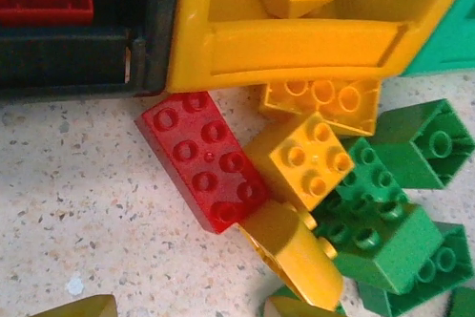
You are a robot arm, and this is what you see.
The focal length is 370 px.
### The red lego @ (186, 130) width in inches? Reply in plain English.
1.3 inches wide.

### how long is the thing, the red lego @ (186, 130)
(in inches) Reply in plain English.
It comes to about 2.5 inches.

